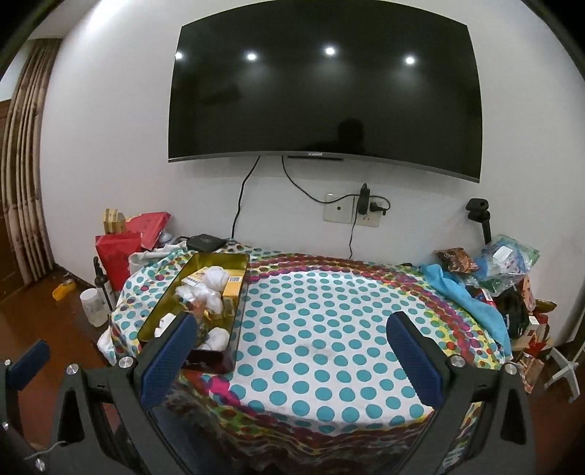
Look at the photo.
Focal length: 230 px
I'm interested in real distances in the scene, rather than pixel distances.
I want to know how far pixel column 154, row 322 is from pixel column 368, row 144. Roughly is fine.
595 millimetres
Estimate how far from the lens pixel column 227, row 124 is. Roughly is fine.
535 millimetres
What's the range from the camera to pixel column 285, row 95? Roughly is fine.
475 millimetres
